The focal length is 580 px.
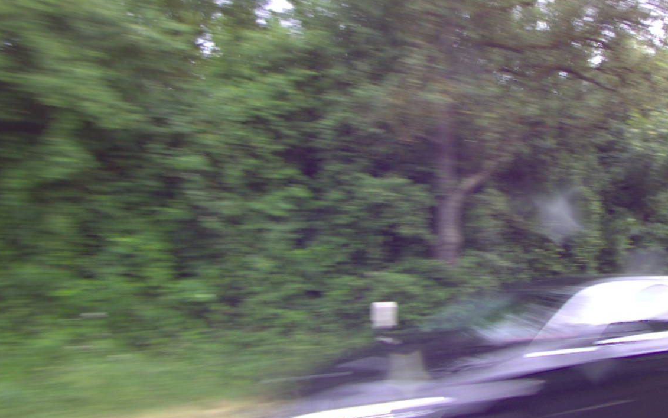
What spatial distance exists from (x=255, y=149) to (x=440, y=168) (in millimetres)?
3236

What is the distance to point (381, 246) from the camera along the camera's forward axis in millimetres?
10091

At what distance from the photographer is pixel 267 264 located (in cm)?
914

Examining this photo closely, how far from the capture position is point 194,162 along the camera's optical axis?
9.10 metres

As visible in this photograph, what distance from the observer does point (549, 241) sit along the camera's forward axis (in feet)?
41.6

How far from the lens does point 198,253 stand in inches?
376

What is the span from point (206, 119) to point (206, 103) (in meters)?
0.23

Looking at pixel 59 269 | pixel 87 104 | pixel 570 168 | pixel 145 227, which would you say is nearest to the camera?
pixel 87 104

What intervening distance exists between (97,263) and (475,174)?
610 centimetres

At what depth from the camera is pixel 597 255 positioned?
43.5ft

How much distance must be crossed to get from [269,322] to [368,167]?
322 cm

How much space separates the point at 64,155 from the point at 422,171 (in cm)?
536

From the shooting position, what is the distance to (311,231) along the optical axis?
11.2 meters

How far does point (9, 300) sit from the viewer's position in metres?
8.15

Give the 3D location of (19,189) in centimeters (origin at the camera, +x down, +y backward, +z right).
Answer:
(-23, -849, -413)

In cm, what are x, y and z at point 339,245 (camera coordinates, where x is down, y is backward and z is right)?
(62, -1035, 12)

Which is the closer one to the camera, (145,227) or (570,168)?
(145,227)

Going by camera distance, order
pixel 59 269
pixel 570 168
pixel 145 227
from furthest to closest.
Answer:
1. pixel 570 168
2. pixel 145 227
3. pixel 59 269

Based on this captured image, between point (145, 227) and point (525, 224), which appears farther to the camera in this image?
point (525, 224)

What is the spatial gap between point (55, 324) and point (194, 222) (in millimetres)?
2303

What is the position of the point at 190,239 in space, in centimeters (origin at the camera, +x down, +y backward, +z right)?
(48, -958, -221)

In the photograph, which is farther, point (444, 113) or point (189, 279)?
point (444, 113)

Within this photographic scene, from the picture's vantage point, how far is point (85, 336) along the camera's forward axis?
27.4ft
